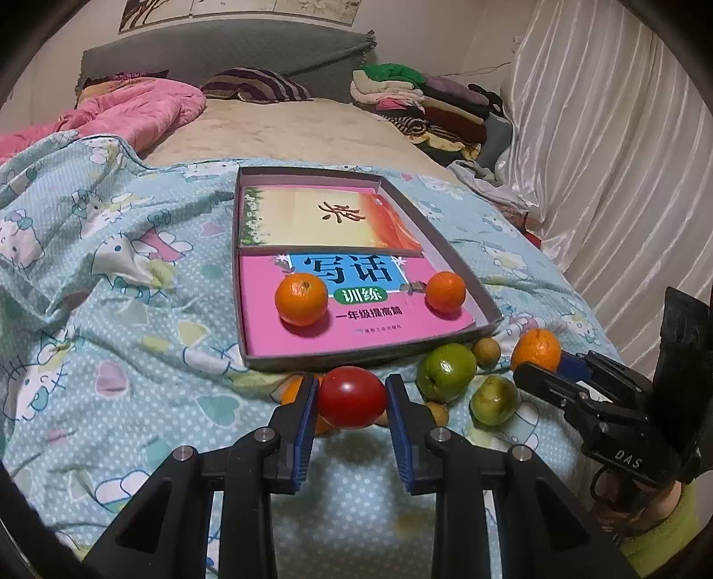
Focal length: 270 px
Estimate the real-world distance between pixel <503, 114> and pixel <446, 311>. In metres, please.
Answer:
2.057 metres
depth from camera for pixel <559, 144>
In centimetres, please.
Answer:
103.8 centimetres
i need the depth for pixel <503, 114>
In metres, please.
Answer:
1.361 metres
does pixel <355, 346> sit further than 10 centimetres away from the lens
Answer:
yes
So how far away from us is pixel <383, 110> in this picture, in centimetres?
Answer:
128.3 centimetres
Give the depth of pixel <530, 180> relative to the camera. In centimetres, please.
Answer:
132.2 centimetres
